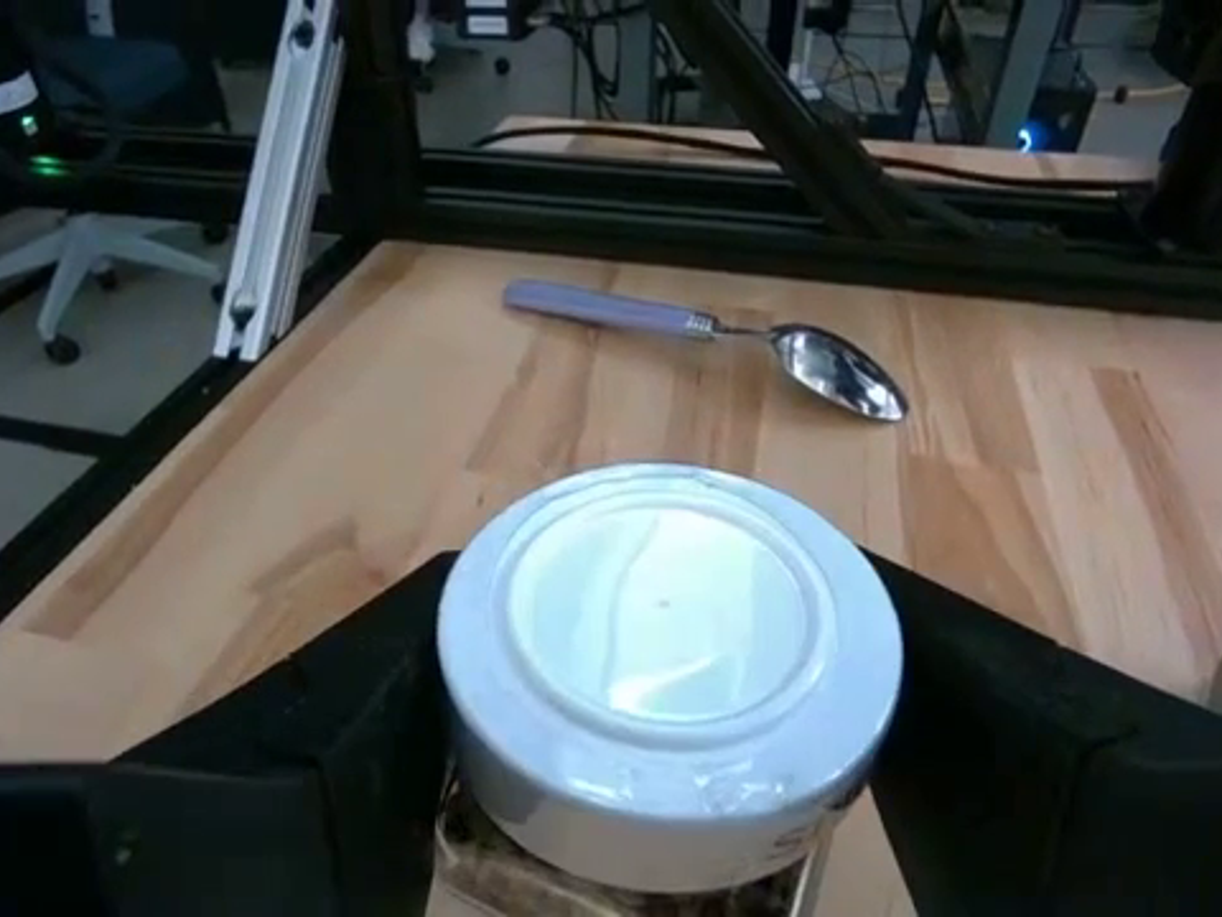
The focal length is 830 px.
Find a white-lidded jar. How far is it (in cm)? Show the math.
Pixel: (670, 625)
Edges: (446, 678), (899, 678)
Size in pixels = 899 - 446 = 453 px
Real size ≈ 4.1 cm
Distance = focal length × real size / size in pixels = 830 × 4.1 / 453 = 7.5 cm
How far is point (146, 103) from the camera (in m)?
1.786
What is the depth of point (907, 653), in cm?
8.5
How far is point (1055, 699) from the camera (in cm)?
6.8
